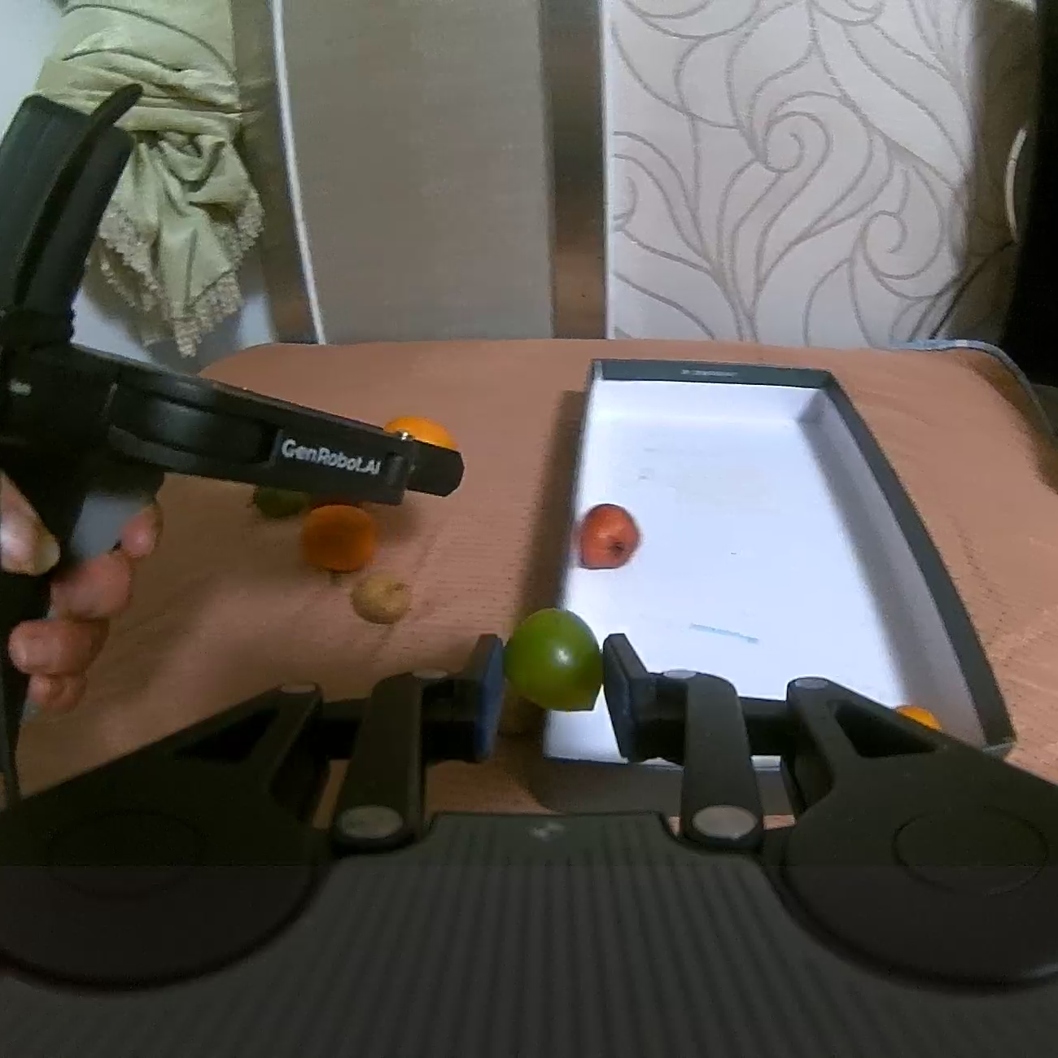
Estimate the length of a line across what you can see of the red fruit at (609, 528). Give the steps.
Real span ≈ 3.1 cm
Edges: (609, 504), (609, 568)
Span in pixels = 568 - 504 = 64 px
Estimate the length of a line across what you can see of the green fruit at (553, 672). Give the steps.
Real span ≈ 2.5 cm
Edges: (553, 609), (553, 709)
Span in pixels = 709 - 609 = 100 px
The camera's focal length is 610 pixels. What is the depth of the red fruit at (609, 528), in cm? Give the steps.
Depth = focal length * real span / span in pixels = 610 * 3.1 / 64 = 29.5 cm
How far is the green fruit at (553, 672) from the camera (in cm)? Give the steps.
Depth = focal length * real span / span in pixels = 610 * 2.5 / 100 = 15.2 cm
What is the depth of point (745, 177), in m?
0.550
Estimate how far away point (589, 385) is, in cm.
38.0
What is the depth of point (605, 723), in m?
0.229
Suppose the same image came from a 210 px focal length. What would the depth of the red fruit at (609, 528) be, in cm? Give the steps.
Depth = focal length * real span / span in pixels = 210 * 3.1 / 64 = 10.2 cm
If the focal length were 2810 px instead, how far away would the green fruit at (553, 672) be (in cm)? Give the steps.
Depth = focal length * real span / span in pixels = 2810 * 2.5 / 100 = 70.2 cm
